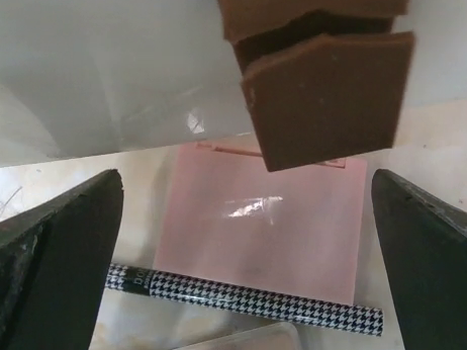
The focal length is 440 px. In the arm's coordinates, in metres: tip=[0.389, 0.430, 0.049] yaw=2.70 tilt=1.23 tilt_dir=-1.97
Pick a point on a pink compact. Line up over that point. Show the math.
Pink compact: pixel (260, 225)
Where the gripper would land: (257, 193)
Gap right in the image ~ 0.001 m
Gap up in the image ~ -0.012 m
Image right, in the arm's axes = (cos(yaw), sin(yaw)) = (cos(2.70), sin(2.70)) = (-0.904, 0.427)
Image up, in the arm's axes = (-sin(yaw), cos(yaw)) = (-0.427, -0.904)
Move = gap right * image right + gap up * image up = 0.001 * (-0.904, 0.427) + (-0.012) * (-0.427, -0.904) = (0.004, 0.011) m
Target = tip + move = (0.389, 0.430) + (0.004, 0.011) = (0.393, 0.441) m
Distance to move = sqrt(0.004**2 + 0.011**2) = 0.012 m
Lined up before moving (within 0.02 m)? 0.012 < 0.02, so yes
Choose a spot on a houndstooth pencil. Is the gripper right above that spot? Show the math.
Houndstooth pencil: pixel (275, 305)
Where the gripper would land: (257, 193)
Gap right in the image ~ 0.007 m
Gap up in the image ~ -0.041 m
Image right, in the arm's axes = (cos(yaw), sin(yaw)) = (cos(2.70), sin(2.70)) = (-0.904, 0.427)
Image up, in the arm's axes = (-sin(yaw), cos(yaw)) = (-0.427, -0.904)
Move = gap right * image right + gap up * image up = 0.007 * (-0.904, 0.427) + (-0.041) * (-0.427, -0.904) = (0.011, 0.040) m
Target = tip + move = (0.389, 0.430) + (0.011, 0.040) = (0.400, 0.470) m
Distance to move = sqrt(0.011**2 + 0.040**2) = 0.041 m
Lined up (within 0.02 m)? 0.041 >= 0.02, so no
